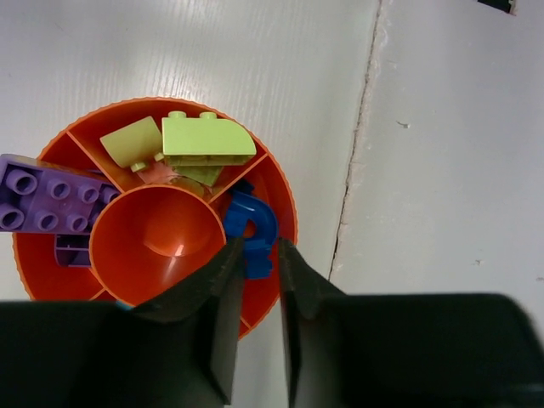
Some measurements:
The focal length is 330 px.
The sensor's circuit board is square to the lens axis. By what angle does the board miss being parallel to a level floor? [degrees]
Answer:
About 12°
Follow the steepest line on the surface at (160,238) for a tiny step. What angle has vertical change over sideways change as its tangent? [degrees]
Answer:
About 7°
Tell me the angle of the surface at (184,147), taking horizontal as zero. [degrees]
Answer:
About 14°
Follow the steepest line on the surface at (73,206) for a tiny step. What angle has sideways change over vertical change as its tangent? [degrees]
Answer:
About 38°
